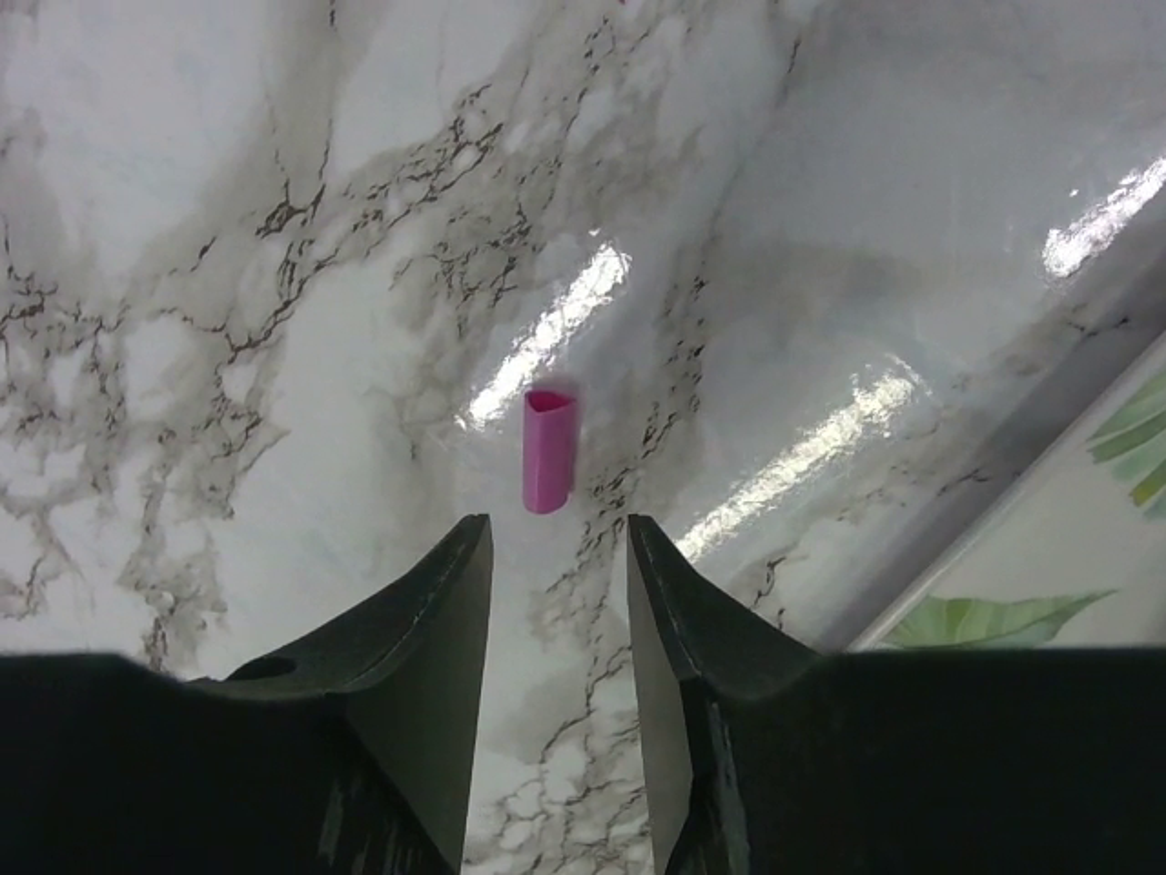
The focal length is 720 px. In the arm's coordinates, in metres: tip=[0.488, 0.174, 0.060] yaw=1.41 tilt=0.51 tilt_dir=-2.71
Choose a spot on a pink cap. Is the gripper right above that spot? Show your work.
Pink cap: pixel (549, 409)
Going straight down, the gripper lands at: (609, 453)
Error right in the picture ~ -0.014 m
Error up in the picture ~ 0.012 m
Picture right, in the arm's axes = (cos(yaw), sin(yaw)) = (cos(1.41), sin(1.41)) = (0.160, 0.987)
Picture up, in the arm's axes = (-sin(yaw), cos(yaw)) = (-0.987, 0.160)
Move = error right * picture right + error up * picture up = -0.014 * (0.160, 0.987) + 0.012 * (-0.987, 0.160) = (-0.014, -0.012) m
New position = tip + move = (0.488, 0.174) + (-0.014, -0.012) = (0.474, 0.162) m
Distance to move = sqrt((-0.014)**2 + (-0.012)**2) = 0.018 m
Lined up (within 0.02 m)? 0.018 < 0.02, so yes
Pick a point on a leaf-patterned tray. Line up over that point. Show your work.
Leaf-patterned tray: pixel (1063, 566)
Going straight down, the gripper lands at: (609, 453)
Error right in the picture ~ 0.106 m
Error up in the picture ~ -0.013 m
Picture right, in the arm's axes = (cos(yaw), sin(yaw)) = (cos(1.41), sin(1.41)) = (0.160, 0.987)
Picture up, in the arm's axes = (-sin(yaw), cos(yaw)) = (-0.987, 0.160)
Move = error right * picture right + error up * picture up = 0.106 * (0.160, 0.987) + (-0.013) * (-0.987, 0.160) = (0.030, 0.103) m
New position = tip + move = (0.488, 0.174) + (0.030, 0.103) = (0.518, 0.277) m
Distance to move = sqrt(0.030**2 + 0.103**2) = 0.107 m
Already lined up (within 0.02 m)? 0.107 >= 0.02, so no
